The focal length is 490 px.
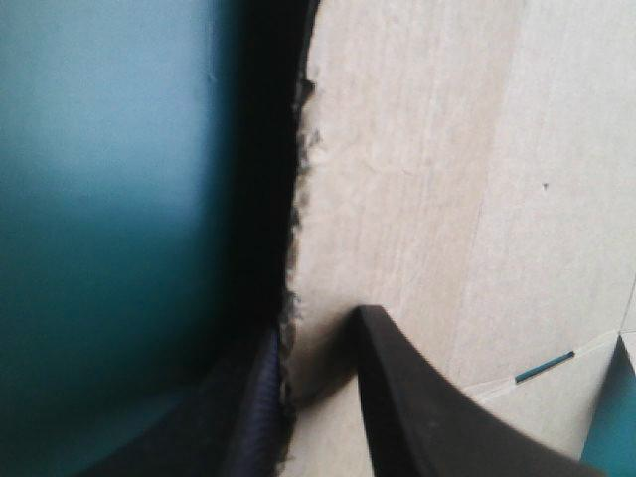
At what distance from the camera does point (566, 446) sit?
0.944 ft

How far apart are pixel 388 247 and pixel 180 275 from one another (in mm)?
50

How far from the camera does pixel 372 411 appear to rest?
9.8 centimetres

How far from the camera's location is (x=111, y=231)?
0.090m

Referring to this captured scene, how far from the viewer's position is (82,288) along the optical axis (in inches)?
3.54

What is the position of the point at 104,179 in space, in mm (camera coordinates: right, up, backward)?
(-37, 6, -88)

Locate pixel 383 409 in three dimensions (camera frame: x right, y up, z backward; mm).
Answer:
(12, -33, -84)

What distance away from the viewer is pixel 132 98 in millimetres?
87

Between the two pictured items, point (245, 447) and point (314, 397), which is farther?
point (314, 397)

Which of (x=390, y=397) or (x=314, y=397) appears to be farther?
(x=314, y=397)

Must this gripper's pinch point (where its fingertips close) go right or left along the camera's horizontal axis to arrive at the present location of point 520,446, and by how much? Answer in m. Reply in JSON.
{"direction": "right", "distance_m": 0.024}

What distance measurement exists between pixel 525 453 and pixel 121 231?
0.073 metres

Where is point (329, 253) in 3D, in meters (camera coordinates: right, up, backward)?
(0.003, -0.009, -0.106)

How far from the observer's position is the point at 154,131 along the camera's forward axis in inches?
3.57

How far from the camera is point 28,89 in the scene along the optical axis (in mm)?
78

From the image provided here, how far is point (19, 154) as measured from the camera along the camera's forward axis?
80 millimetres

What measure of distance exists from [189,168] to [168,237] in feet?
0.046

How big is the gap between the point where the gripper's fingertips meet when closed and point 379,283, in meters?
0.020

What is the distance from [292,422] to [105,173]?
70mm

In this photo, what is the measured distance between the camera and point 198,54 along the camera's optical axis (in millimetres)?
92

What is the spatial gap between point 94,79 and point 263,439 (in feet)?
0.224

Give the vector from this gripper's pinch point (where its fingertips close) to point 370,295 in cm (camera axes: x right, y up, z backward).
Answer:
(1.2, 1.2, 0.0)

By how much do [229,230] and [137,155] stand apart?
0.081ft

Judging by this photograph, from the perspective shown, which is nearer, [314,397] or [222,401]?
[222,401]
